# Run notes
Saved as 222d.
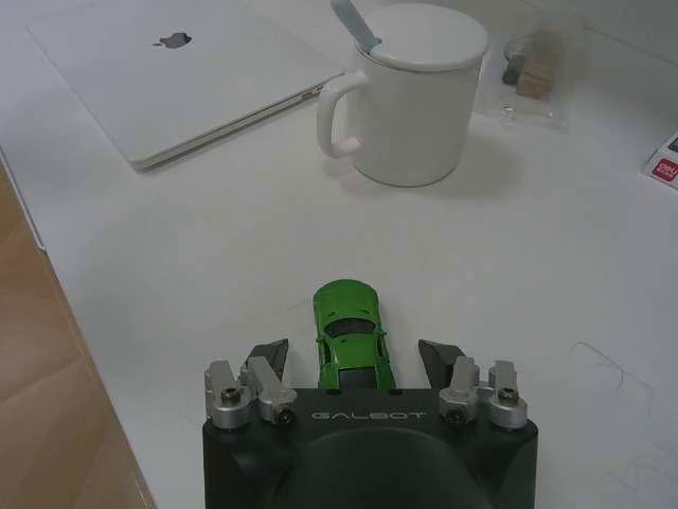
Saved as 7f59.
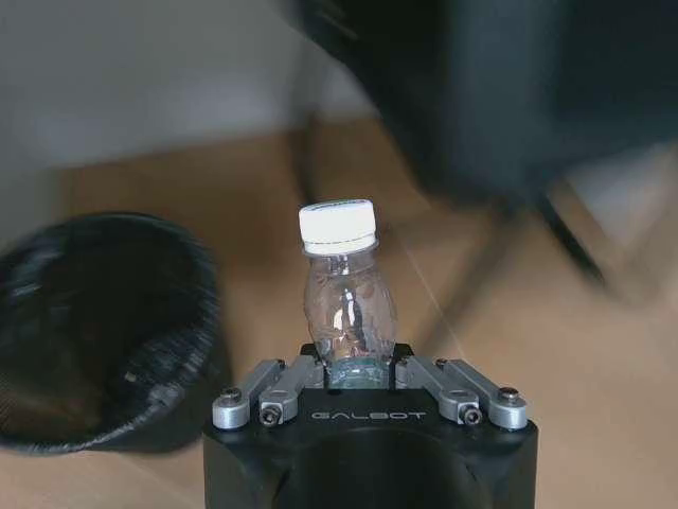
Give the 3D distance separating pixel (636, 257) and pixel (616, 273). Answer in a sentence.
It's about 68 mm.
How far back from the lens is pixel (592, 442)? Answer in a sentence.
It's 683 mm away.
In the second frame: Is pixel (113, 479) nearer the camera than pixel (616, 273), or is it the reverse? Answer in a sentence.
Pixel (113, 479) is nearer.
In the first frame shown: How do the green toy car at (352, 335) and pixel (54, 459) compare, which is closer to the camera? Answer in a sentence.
It's the green toy car at (352, 335).
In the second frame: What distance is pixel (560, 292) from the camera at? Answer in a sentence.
Pixel (560, 292) sits about 828 mm away.
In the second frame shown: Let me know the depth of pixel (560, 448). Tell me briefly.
Somewhere near 677 mm.
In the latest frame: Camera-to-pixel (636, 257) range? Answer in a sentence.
It's roughly 875 mm from the lens.
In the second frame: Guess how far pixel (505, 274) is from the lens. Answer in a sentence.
The camera is 851 mm from pixel (505, 274).
